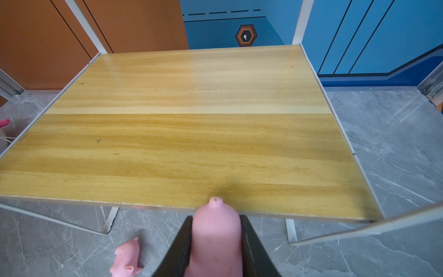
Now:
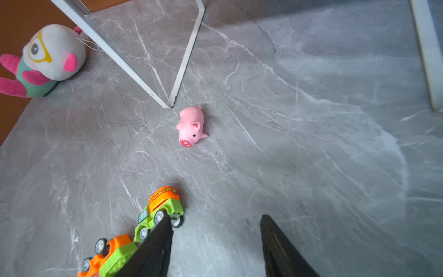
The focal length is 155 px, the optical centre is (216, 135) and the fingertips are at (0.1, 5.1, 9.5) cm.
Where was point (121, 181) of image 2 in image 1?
out of view
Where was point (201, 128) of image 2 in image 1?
[135, 267]
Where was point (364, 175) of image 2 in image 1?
out of view
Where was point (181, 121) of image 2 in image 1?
[115, 260]
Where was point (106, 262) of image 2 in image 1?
out of view
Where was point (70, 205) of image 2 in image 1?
out of view
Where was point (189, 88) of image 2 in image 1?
[128, 209]
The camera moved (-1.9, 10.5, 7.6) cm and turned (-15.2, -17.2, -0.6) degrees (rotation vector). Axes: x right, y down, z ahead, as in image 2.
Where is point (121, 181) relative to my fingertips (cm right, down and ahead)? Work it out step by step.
Same point in image 1: out of view, so can't triangulate
Estimated depth ≈ 21.8 cm
Right of the camera ≈ -13.4 cm
Down from the camera ≈ 6.1 cm
From the fingertips = (right, down, depth) - fingertips = (-13.4, 6.1, 21.8) - (0.1, 5.1, 9.5) = (-13.5, 1.0, 12.3) cm
Between the fingers? no
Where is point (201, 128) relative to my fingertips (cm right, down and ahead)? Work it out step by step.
Same point in image 1: (135, 267)
Lens distortion: small, but non-square pixels can throw off triangulation
Estimated depth ≈ 18.3 cm
Right of the camera = (x - centre x) * depth / focal length = (201 - 216) * 18.3 / 155 = -1.8 cm
Down from the camera = (y - centre y) * depth / focal length = (128 - 135) * 18.3 / 155 = -0.8 cm
From the fingertips = (right, down, depth) - fingertips = (-1.8, -0.8, 18.3) - (0.1, 5.1, 9.5) = (-1.9, -5.9, 8.8) cm
Between the fingers? no
